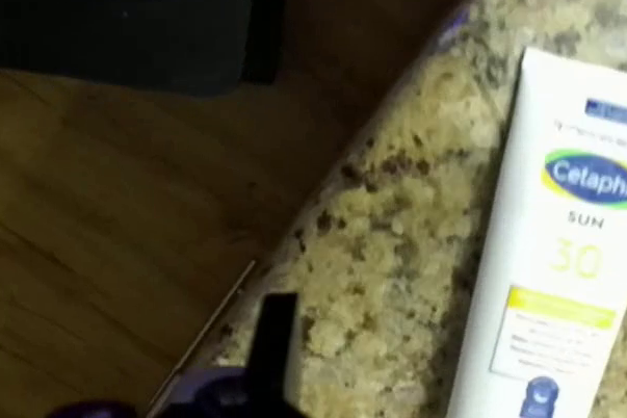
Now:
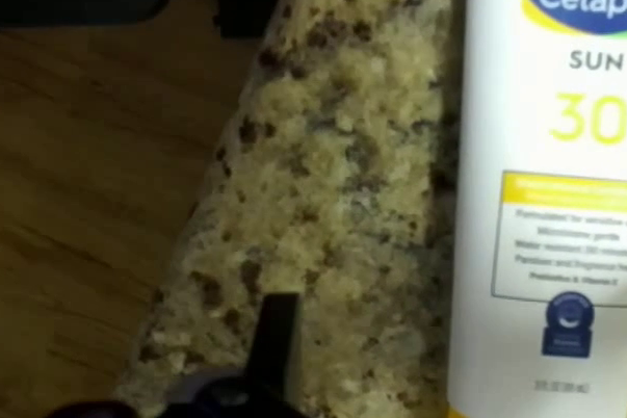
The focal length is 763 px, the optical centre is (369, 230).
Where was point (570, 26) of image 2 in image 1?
[571, 194]
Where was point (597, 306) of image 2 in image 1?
[561, 389]
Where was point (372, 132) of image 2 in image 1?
[417, 238]
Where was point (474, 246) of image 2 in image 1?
[481, 334]
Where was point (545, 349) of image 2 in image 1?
[520, 415]
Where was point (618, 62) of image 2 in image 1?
[599, 223]
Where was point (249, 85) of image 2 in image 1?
[330, 188]
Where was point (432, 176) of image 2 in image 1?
[454, 276]
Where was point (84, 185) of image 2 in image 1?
[62, 189]
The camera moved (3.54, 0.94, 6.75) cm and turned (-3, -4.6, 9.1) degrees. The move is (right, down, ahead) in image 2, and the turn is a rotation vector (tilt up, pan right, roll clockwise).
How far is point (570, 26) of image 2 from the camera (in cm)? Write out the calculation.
Match in image 1: (571, 194)
Lens distortion: small
Without the rotation = (571, 194) rotated by (3, 4.6, -9.1) degrees = (627, 115)
Disparity in y = 115 - 26 = 89 px
Pixels from centre = 115 - 230 = -115 px
Depth = (focal length × move down - pixels from centre × move ahead) / disparity = (763 × 0.94 - (-115) × 6.75) / 89 = (717.22 - (-776.25)) / 89 = 1493.47 / 89 = 16.8 cm
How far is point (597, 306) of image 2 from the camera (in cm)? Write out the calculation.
Match in image 1: (561, 389)
Lens distortion: small
Without the rotation = (561, 389) rotated by (3, 4.6, -9.1) degrees = (646, 314)
Disparity in x = 646 - 597 = 49 px
Pixels from centre = 646 - 369 = 277 px
Depth = (focal length × move right - pixels from centre × move ahead) / disparity = (763 × 3.54 - 277 × 6.75) / 49 = (2701.02 - 1869.75) / 49 = 831.27 / 49 = 17.0 cm
